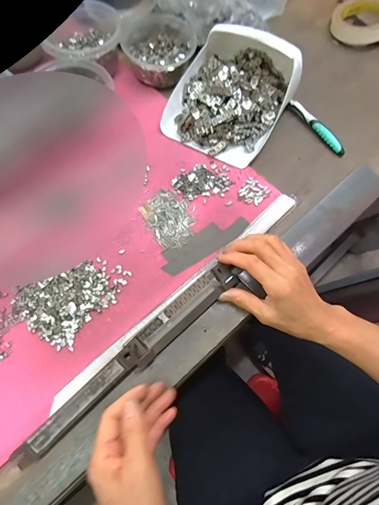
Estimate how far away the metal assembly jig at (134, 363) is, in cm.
36.0
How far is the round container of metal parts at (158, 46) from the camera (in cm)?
51.6
